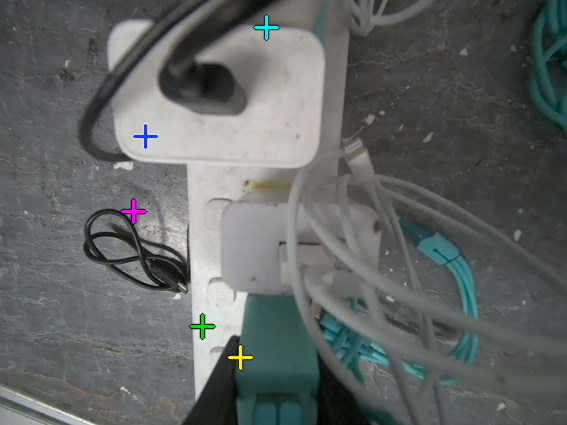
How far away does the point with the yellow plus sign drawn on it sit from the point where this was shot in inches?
2.7
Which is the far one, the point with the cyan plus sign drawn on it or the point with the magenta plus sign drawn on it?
point with the magenta plus sign drawn on it
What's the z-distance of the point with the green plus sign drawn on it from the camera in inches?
5.4
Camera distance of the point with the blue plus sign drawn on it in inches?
2.5
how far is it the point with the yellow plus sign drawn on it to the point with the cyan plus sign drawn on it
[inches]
3.2
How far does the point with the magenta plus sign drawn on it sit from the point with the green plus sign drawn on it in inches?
3.3
